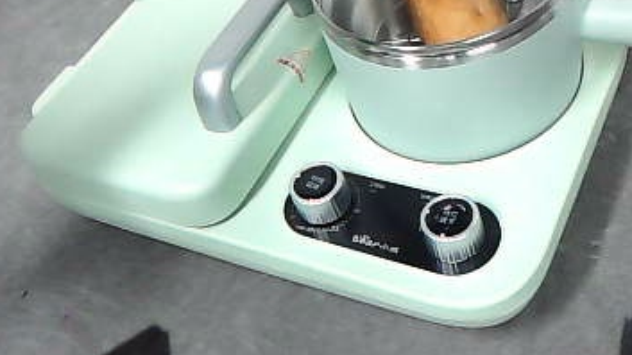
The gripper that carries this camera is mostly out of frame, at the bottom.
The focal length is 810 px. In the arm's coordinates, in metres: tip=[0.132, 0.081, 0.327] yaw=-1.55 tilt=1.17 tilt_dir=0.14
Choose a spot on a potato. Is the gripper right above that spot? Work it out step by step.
Potato: pixel (452, 0)
Spot straight below the gripper: below the picture
Error right in the picture ≈ -0.010 m
Error up in the picture ≈ 0.313 m
Picture right, in the arm's axes = (cos(yaw), sin(yaw)) = (cos(-1.55), sin(-1.55)) = (0.021, -1.000)
Picture up, in the arm's axes = (-sin(yaw), cos(yaw)) = (1.000, 0.021)
Move = error right × picture right + error up × picture up = -0.010 × (0.021, -1.000) + 0.313 × (1.000, 0.021) = (0.313, 0.017) m
New position = tip + move = (0.132, 0.081) + (0.313, 0.017) = (0.445, 0.098) m
Length of the move = √(0.313² + 0.017²) = 0.313 m
Lined up (within 0.02 m)? 0.313 ≥ 0.02, so no
